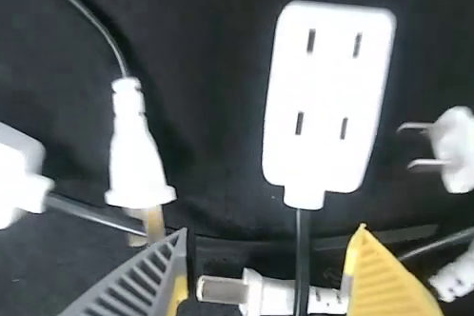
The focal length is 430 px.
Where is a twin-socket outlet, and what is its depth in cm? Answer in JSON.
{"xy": [326, 95], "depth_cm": 11.7}
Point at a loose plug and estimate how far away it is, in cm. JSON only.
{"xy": [258, 295], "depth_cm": 14.2}
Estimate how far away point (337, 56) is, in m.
0.11
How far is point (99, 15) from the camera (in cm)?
13.3
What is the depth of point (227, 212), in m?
0.15
